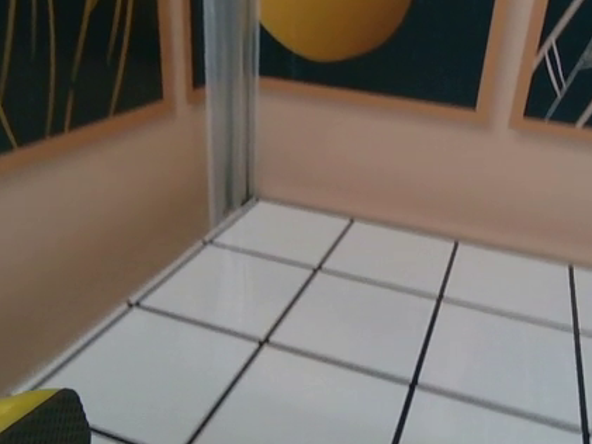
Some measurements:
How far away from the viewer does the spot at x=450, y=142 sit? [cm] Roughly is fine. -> 51 centimetres
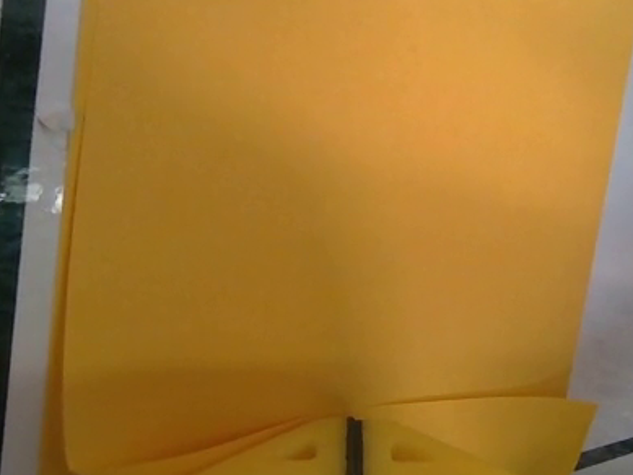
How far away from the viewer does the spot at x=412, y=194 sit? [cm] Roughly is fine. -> 10 centimetres
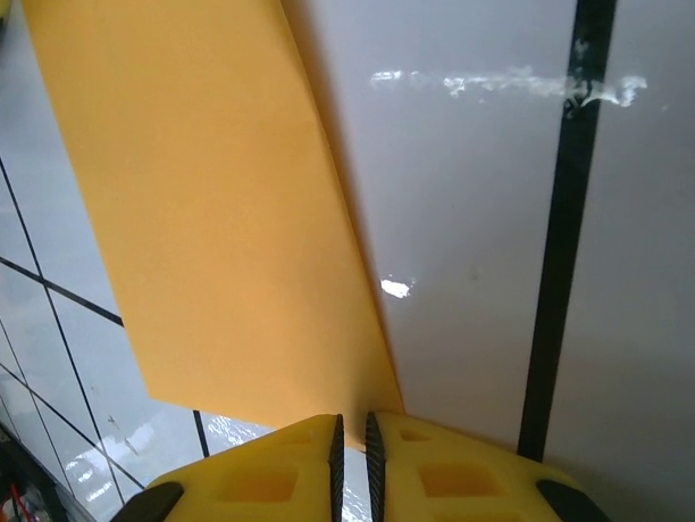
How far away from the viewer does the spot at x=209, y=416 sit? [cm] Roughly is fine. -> 14 centimetres
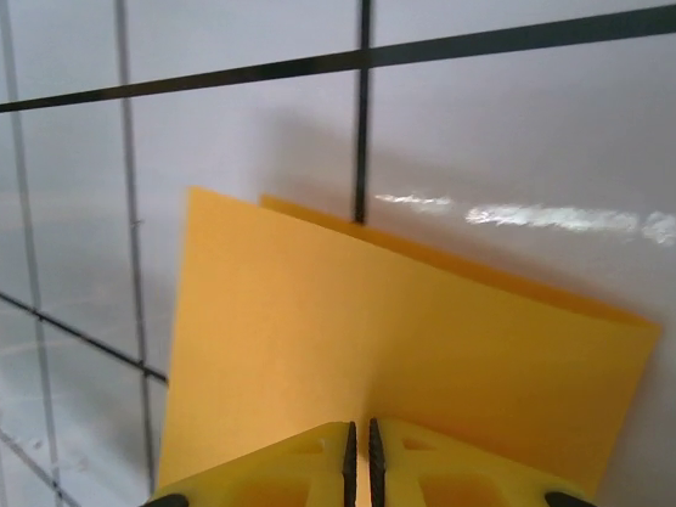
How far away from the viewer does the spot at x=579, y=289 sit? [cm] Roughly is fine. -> 8 centimetres
